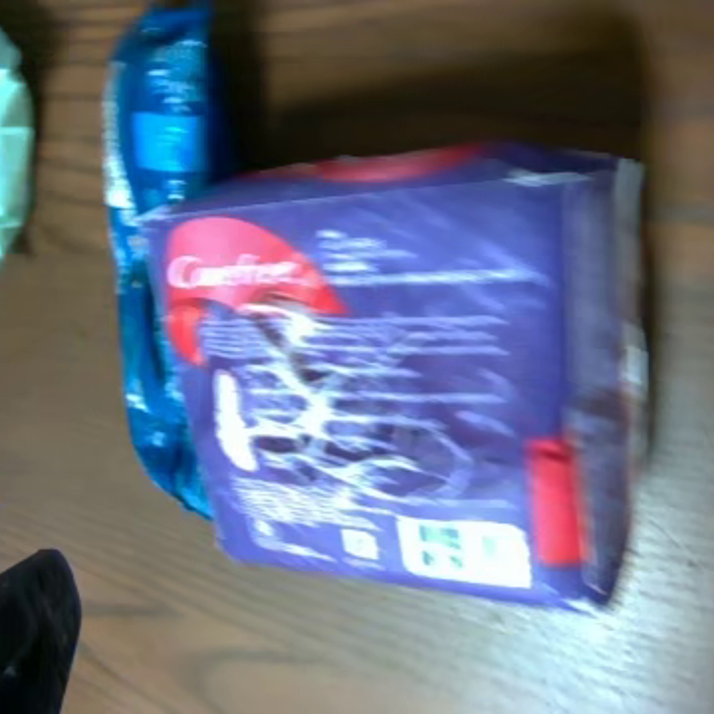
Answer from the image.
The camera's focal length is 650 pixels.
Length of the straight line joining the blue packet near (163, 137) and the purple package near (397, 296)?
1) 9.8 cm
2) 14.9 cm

1

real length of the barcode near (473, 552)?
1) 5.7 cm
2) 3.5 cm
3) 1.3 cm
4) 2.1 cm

2

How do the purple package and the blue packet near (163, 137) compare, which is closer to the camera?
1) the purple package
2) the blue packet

1

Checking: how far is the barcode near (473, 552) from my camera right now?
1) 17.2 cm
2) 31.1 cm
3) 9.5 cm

1

